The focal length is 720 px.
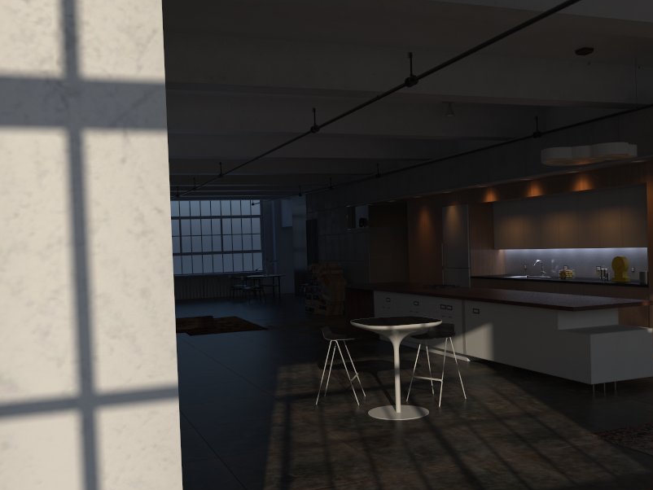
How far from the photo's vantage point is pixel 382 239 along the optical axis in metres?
17.3

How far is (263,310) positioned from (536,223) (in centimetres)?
927

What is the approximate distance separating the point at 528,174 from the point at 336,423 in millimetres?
6108

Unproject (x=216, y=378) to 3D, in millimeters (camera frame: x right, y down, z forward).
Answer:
(-1482, 1804, 9715)

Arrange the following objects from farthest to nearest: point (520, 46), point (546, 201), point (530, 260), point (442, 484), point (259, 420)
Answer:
point (530, 260) > point (546, 201) > point (520, 46) > point (259, 420) > point (442, 484)

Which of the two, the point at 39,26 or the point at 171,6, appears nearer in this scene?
the point at 39,26

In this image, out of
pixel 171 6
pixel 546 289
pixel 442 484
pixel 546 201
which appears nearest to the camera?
pixel 442 484

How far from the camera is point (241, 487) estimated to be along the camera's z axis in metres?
5.20

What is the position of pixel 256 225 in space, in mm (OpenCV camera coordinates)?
(-2670, -719, 27361)

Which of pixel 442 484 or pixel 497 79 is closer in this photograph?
pixel 442 484

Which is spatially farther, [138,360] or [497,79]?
[497,79]

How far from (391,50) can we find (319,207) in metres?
12.0

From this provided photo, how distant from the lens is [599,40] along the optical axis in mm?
8304

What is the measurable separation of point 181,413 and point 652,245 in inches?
258

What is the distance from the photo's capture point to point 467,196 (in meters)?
14.0

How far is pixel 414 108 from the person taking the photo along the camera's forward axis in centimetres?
1170

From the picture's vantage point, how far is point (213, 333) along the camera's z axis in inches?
587

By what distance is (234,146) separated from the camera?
1358 cm

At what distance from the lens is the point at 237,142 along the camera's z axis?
535 inches

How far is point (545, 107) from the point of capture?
12389mm

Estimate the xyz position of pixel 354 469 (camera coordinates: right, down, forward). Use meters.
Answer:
(0.22, 1.74, 5.52)

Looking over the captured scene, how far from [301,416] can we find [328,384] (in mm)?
1660

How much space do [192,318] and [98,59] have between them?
55.0ft
